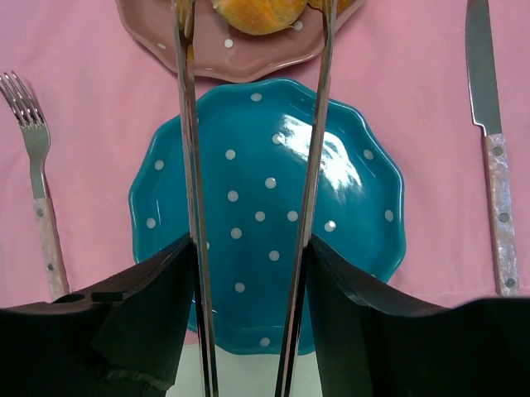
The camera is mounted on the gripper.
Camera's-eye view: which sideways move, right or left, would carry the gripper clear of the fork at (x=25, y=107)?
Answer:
right
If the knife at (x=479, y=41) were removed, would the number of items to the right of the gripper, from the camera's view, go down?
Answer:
yes
